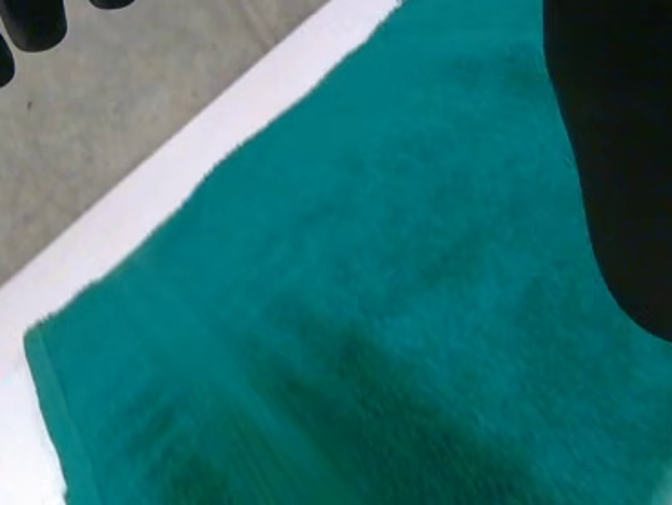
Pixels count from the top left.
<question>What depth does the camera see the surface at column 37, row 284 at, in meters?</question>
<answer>Seen from the camera, the surface at column 37, row 284 lies at a depth of 0.538 m.</answer>
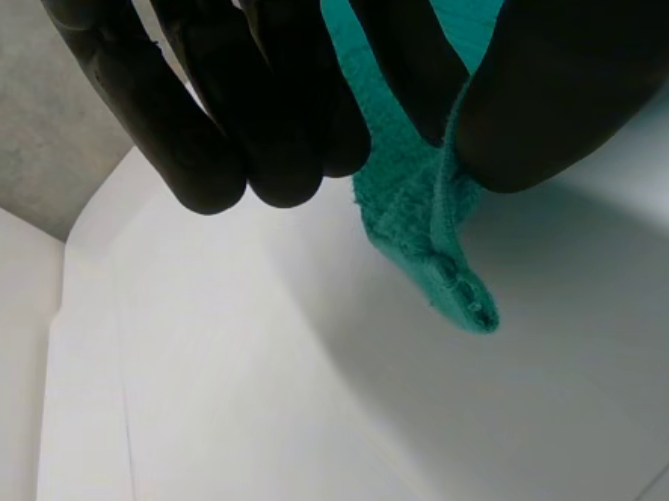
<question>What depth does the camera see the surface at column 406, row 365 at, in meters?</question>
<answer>Seen from the camera, the surface at column 406, row 365 lies at a depth of 0.178 m.</answer>
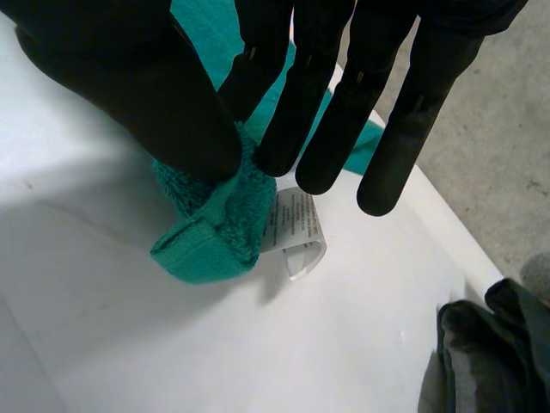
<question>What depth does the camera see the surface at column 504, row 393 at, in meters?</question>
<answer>Seen from the camera, the surface at column 504, row 393 lies at a depth of 0.194 m.</answer>
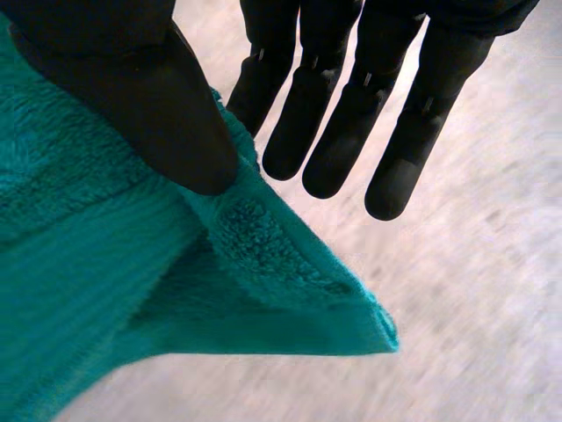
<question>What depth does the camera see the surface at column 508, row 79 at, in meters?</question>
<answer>Seen from the camera, the surface at column 508, row 79 lies at a depth of 0.668 m.</answer>
